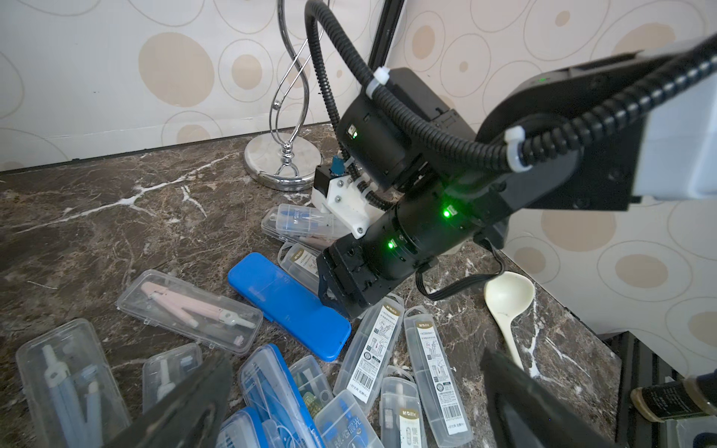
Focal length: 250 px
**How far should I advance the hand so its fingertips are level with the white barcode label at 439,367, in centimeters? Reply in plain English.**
Ignoring sideways offset, the white barcode label at 439,367 is ahead of the fingertips along the gripper's axis by 13.0 cm.

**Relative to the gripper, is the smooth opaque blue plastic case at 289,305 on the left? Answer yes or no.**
Yes

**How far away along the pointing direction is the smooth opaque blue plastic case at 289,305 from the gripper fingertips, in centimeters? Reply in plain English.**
The axial distance from the jaws to the smooth opaque blue plastic case at 289,305 is 15.9 cm.

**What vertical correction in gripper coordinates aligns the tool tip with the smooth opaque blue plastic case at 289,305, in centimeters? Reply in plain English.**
For the arm to point straight at the smooth opaque blue plastic case at 289,305, its up/down shift in the gripper's own frame is 12.4 cm down.

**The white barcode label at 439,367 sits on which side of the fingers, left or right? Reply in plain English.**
The white barcode label at 439,367 is positioned to the gripper's right.

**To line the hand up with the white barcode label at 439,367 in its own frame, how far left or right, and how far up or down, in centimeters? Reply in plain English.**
To line the gripper up with the white barcode label at 439,367 in its own frame, it should move 9.9 cm right and 18.8 cm down.

